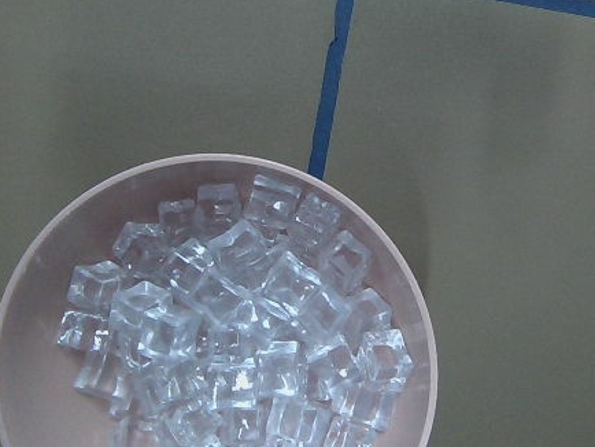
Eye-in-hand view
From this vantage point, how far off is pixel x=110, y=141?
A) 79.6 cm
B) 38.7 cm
B
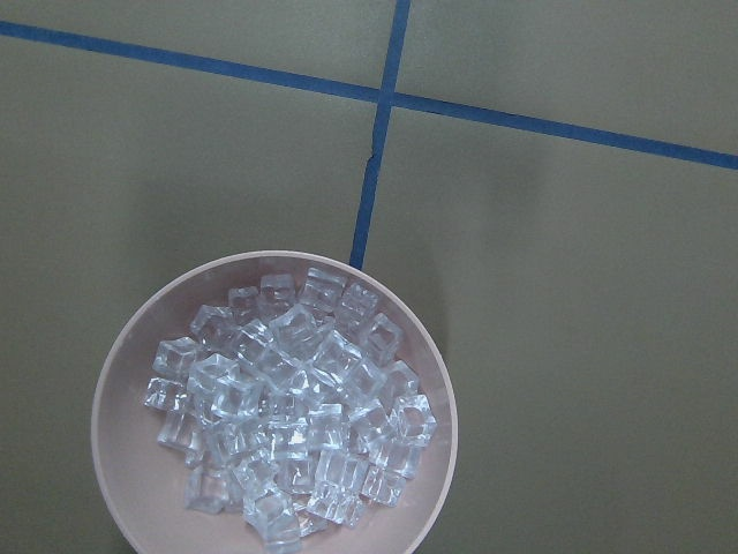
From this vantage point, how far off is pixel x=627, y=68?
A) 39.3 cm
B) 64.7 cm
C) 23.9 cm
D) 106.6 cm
A
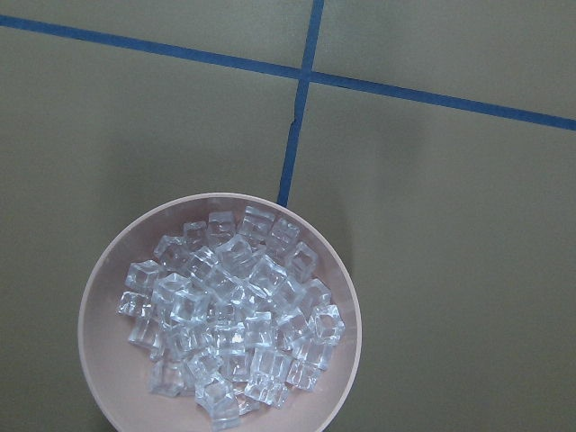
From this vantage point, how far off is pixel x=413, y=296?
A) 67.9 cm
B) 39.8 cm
B
